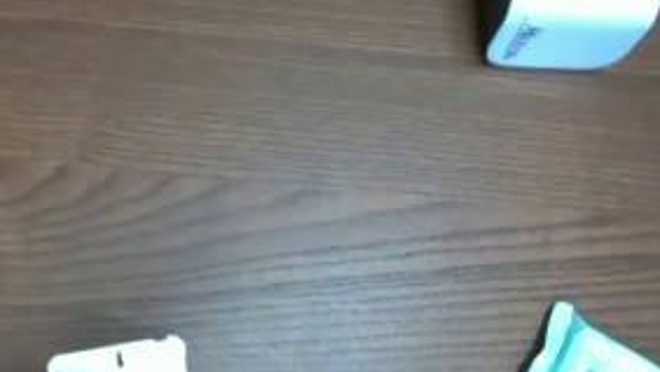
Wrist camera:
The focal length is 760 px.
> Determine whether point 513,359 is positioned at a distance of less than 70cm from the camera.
yes
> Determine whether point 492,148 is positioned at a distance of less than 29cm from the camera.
no
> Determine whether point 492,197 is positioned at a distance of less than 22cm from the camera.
no
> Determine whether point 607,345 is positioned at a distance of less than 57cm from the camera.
yes
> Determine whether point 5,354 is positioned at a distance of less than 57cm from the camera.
yes
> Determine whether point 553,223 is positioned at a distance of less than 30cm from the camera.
no
